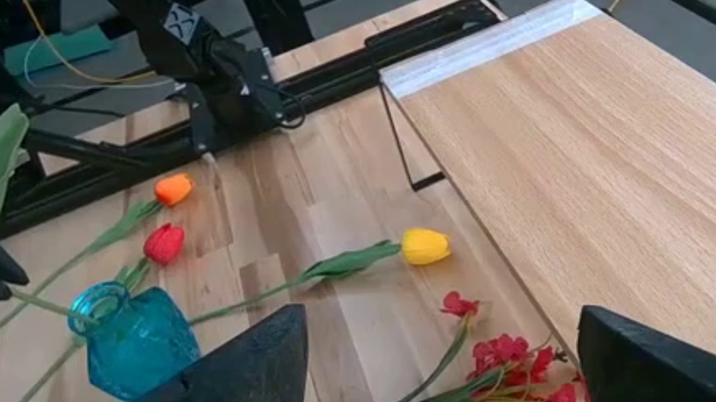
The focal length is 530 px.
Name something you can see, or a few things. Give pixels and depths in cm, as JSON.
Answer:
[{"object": "blue vase", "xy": [142, 340], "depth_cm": 41.7}, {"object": "orange tulip", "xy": [173, 189], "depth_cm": 66.9}, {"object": "red tulip", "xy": [161, 245], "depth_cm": 59.6}]

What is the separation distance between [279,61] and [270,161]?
0.245 meters

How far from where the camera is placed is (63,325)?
0.587 meters

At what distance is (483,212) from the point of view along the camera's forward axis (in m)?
0.337

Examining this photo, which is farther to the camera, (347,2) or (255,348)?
(347,2)

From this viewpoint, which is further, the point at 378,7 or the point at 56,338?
the point at 378,7

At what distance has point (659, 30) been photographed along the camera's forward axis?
2105mm

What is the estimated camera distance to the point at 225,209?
0.648 m

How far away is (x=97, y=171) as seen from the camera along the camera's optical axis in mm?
752

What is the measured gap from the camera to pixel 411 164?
611mm

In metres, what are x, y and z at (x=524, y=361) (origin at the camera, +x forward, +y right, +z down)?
(0.375, 0.122, 0.118)

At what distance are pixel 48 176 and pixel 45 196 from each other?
0.046m

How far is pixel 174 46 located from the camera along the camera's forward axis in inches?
24.32

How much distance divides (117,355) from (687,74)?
0.471 meters

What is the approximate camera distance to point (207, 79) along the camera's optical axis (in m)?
0.672

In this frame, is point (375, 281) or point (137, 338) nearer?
point (137, 338)

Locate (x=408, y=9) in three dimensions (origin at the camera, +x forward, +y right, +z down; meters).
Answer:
(0.879, 0.084, -0.311)

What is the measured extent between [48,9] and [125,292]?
358.0 cm
